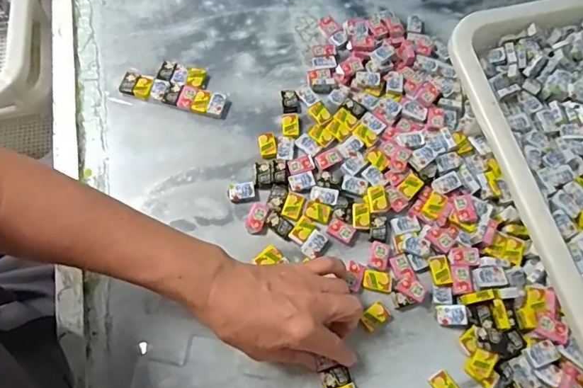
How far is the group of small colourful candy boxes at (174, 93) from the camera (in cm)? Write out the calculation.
Edges: (123, 76), (230, 103)
Real size ~ 12.4 cm
Apparent size = sqrt((230 - 123)**2 + (103 - 76)**2) = 110 px
Focal length ~ 460 px
Depth = focal length * real size / apparent size = 460 * 12.4 / 110 = 51.9 cm
